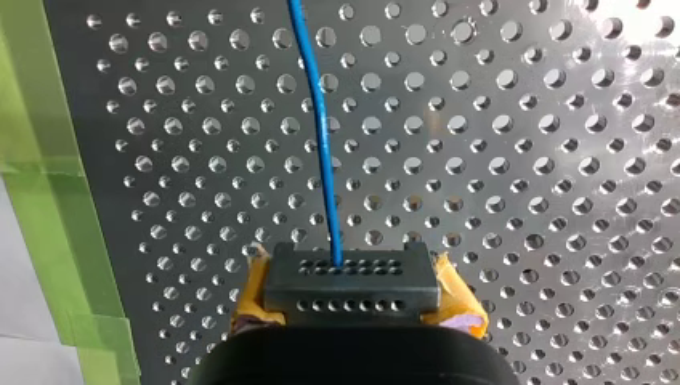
Between the black perforated block at pixel <350, 284> and the surface at <141, 318>, the distance is 23.0cm.
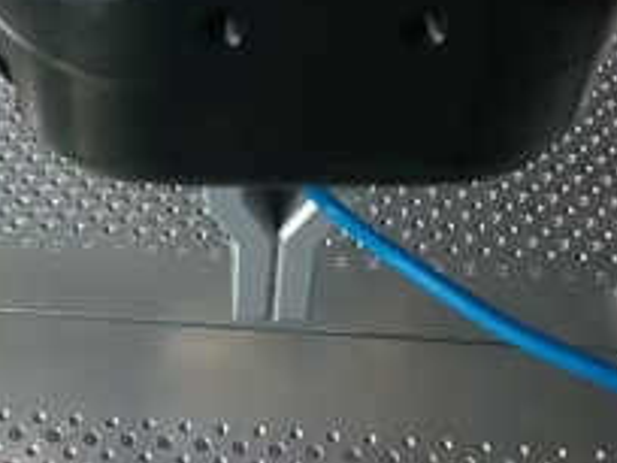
Between the surface at <313, 352> and the surface at <319, 282>, the distance is 5.2cm.
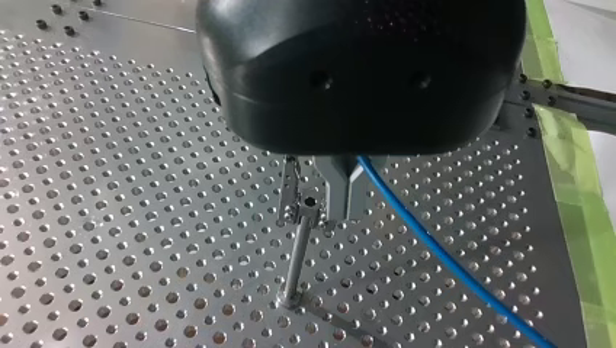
Between the surface at <507, 292> and the upright post at pixel <295, 257>, the distance is 18.7cm.
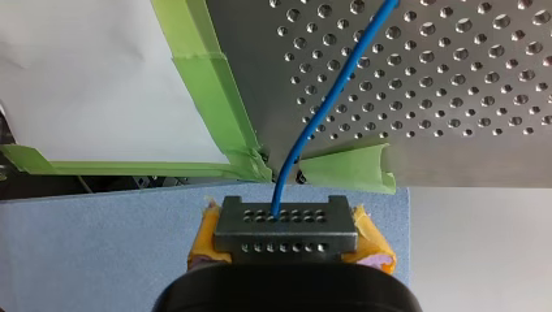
Between the surface at <179, 219> and the green tape at pixel <215, 98>, the distance is 18.6cm.
